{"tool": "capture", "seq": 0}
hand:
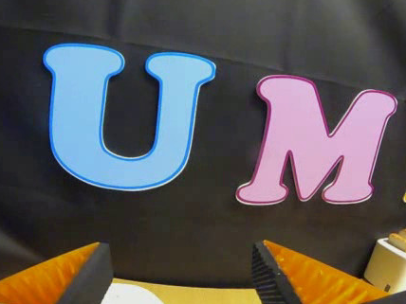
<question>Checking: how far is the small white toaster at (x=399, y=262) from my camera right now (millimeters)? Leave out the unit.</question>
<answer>641</answer>
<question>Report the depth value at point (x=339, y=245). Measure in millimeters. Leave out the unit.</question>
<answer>750</answer>
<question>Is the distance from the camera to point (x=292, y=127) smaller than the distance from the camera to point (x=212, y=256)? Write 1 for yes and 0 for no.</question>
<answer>1</answer>
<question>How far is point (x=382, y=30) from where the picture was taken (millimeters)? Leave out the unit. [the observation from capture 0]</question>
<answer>565</answer>
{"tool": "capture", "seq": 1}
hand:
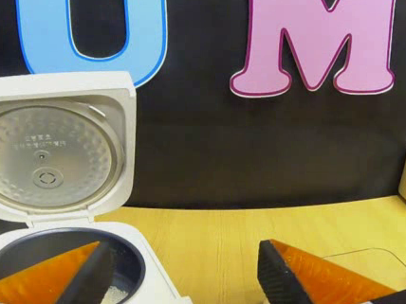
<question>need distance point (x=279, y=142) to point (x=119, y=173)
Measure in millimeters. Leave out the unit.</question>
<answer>355</answer>
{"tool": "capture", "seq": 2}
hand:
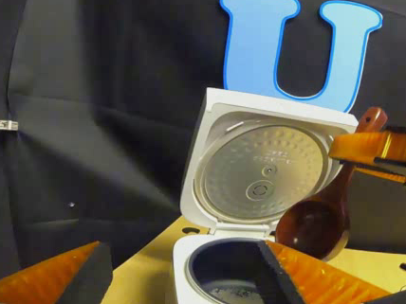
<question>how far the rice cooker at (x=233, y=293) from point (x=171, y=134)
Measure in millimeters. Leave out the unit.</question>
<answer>426</answer>
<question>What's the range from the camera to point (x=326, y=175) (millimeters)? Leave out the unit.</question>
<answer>445</answer>
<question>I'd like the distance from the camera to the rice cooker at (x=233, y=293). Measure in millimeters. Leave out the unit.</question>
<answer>476</answer>
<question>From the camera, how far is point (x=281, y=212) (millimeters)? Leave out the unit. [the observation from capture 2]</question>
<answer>497</answer>
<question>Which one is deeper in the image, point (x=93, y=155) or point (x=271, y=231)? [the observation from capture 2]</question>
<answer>point (x=93, y=155)</answer>
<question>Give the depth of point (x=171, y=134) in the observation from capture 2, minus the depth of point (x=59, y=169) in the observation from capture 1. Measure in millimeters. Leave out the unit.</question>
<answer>337</answer>
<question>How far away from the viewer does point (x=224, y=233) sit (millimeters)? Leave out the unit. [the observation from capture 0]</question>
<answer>687</answer>
